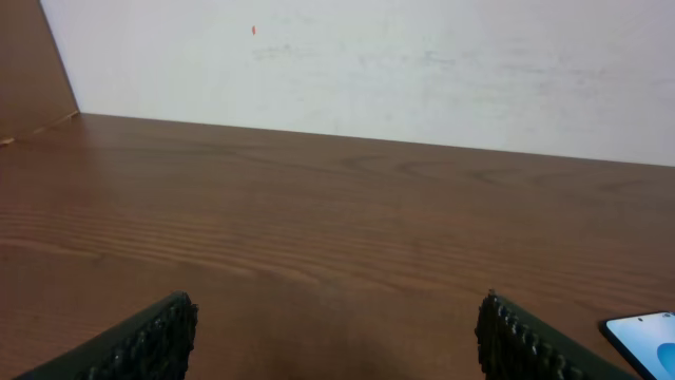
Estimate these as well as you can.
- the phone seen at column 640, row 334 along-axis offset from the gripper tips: 0.129 m
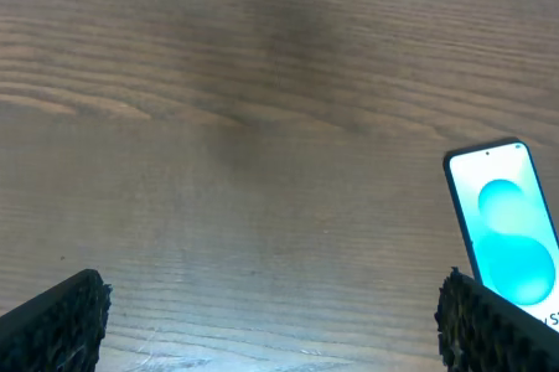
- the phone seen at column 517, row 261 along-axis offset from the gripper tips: 0.179 m
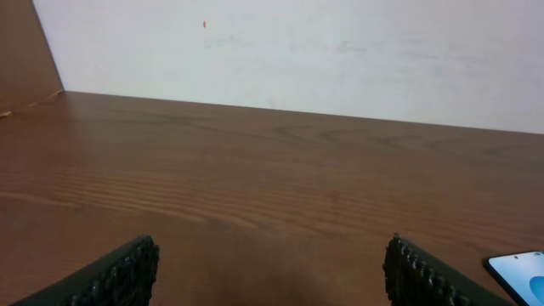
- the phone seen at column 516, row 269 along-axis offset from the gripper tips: 0.129 m
